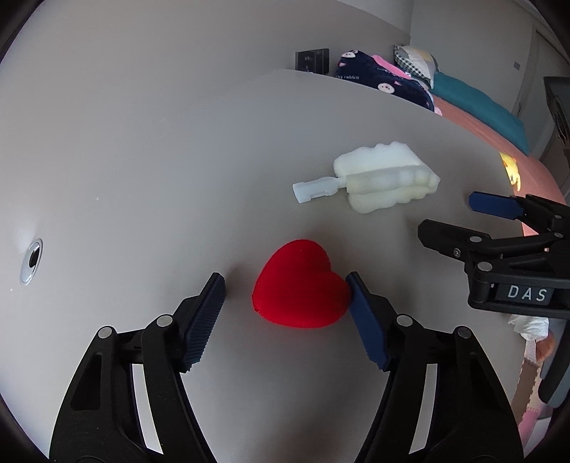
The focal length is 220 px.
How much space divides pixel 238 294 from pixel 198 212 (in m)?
0.071

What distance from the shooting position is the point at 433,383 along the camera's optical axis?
0.080 meters

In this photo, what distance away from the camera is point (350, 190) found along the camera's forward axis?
0.134 metres

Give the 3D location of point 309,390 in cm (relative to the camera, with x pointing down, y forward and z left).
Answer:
(8.2, 8.7, -1.1)

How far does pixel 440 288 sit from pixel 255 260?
0.407 feet

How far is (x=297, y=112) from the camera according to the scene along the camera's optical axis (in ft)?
0.823

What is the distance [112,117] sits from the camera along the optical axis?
0.626 feet

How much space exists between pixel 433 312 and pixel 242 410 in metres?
0.122

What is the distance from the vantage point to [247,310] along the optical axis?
113 mm

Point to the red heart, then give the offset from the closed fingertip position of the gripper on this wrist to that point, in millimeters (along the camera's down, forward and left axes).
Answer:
(301,285), offset (-8, -32, -7)

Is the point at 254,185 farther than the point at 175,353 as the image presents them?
Yes

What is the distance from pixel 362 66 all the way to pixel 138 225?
2.102ft

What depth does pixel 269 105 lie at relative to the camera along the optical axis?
0.267 meters

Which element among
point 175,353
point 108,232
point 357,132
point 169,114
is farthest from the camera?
point 169,114

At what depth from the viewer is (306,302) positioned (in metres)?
0.095

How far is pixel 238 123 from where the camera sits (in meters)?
0.237

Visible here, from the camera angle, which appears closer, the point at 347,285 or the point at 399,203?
the point at 347,285

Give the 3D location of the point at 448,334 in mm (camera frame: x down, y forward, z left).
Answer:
(44, 63, -66)
